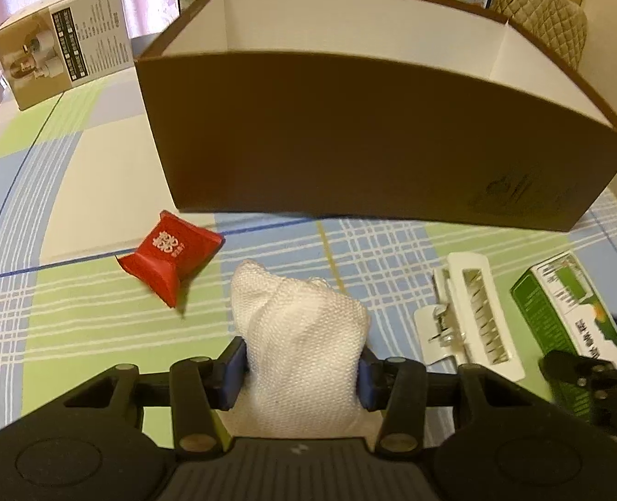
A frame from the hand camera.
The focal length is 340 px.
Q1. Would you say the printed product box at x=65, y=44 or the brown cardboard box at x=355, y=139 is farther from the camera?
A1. printed product box

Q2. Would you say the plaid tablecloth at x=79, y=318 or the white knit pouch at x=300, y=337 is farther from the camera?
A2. plaid tablecloth

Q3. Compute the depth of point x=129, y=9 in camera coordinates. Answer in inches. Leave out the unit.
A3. 36.9

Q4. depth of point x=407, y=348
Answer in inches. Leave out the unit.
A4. 7.4

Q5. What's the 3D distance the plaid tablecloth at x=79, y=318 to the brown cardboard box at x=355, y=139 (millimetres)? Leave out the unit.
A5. 201

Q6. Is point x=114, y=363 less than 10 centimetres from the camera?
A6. no

